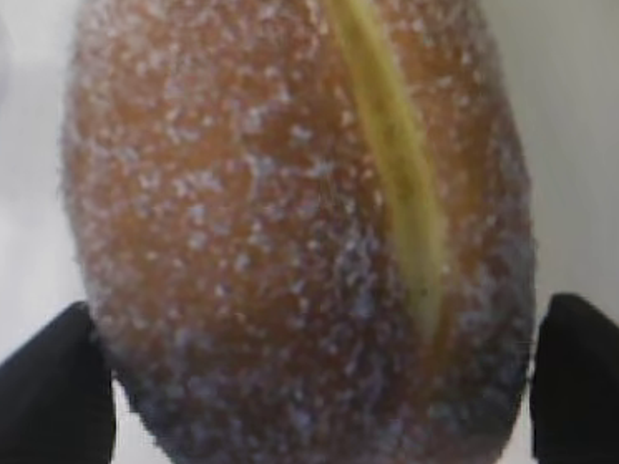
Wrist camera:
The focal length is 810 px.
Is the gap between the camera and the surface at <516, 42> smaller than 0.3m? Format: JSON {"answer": true}
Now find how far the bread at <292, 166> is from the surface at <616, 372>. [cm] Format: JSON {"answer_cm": 4.4}
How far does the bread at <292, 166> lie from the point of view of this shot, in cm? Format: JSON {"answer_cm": 9.3}
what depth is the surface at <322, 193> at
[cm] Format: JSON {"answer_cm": 9.4}
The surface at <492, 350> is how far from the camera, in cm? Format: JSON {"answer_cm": 10.3}
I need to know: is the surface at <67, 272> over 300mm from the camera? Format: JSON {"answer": false}
